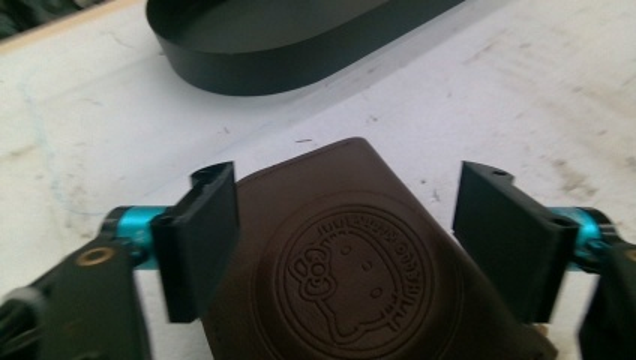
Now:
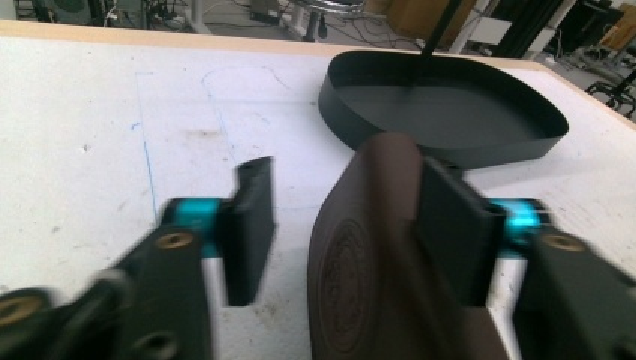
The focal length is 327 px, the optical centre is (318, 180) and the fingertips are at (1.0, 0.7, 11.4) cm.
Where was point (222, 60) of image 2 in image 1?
[49, 49]
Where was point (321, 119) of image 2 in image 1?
[171, 69]
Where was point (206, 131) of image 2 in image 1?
[17, 150]
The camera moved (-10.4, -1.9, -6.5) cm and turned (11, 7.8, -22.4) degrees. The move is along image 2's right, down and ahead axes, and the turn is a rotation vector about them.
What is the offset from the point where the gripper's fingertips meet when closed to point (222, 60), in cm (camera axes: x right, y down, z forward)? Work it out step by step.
Same point in image 1: (49, 49)
Lens distortion: small
Corrected for the turn = (49, 49) rotated by (-11, -7.8, 22.4) degrees = (59, 5)
Parallax in x = 59 − 222 = -163 px
Pixels from centre = 59 − 318 = -259 px
Depth = (focal length × move right − pixels from centre × move ahead) ÷ parallax = (327 × (-10.4) − (-259) × (-6.5)) ÷ (-163) = (-3400.8 − 1683.5) ÷ (-163) = -5084.3 ÷ (-163) = 31.2 cm
Right of the camera = (x − centre x) × depth ÷ focal length = (222 − 318) × 31.2 ÷ 327 = -9.2 cm
Down from the camera = (y − centre y) × depth ÷ focal length = (60 − 180) × 31.2 ÷ 327 = -11.4 cm
From the fingertips = (right, down, depth) − fingertips = (-9.2, -11.4, 31.2) − (1.0, 0.7, 11.4) = (-10.2, -12.1, 19.8) cm
If I closed now, would that point be between the fingertips? no
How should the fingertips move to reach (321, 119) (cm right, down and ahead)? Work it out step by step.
Same point in image 1: (171, 69)
Lens distortion: small
Corrected for the turn = (171, 69) rotated by (-11, -7.8, 22.4) degrees = (169, 74)
Parallax in x = 169 − 321 = -152 px
Pixels from centre = 169 − 318 = -149 px
Depth = (focal length × move right − pixels from centre × move ahead) ÷ parallax = (327 × (-10.4) − (-149) × (-6.5)) ÷ (-152) = (-3400.8 − 968.5) ÷ (-152) = -4369.3 ÷ (-152) = 28.7 cm
Right of the camera = (x − centre x) × depth ÷ focal length = (321 − 318) × 28.7 ÷ 327 = 0.3 cm
Down from the camera = (y − centre y) × depth ÷ focal length = (119 − 180) × 28.7 ÷ 327 = -5.4 cm
From the fingertips = (right, down, depth) − fingertips = (0.3, -5.4, 28.7) − (1.0, 0.7, 11.4) = (-0.7, -6.1, 17.3) cm
If I closed now, would that point be between the fingertips? no
